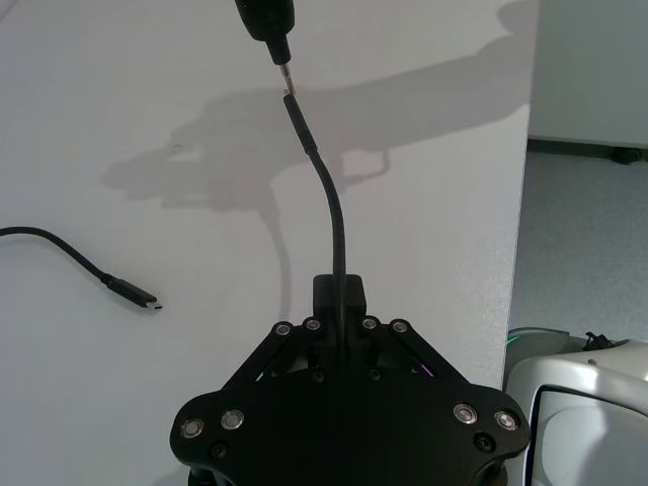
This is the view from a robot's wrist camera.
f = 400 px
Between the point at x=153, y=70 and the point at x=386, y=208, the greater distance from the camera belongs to the point at x=153, y=70.
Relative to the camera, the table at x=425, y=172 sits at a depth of 11.0 inches.
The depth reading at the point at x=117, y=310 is 9.0 inches.
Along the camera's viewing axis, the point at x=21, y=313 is 9.1 inches out.
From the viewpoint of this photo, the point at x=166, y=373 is 8.3 inches away.
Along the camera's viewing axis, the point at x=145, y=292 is 9.2 inches out.
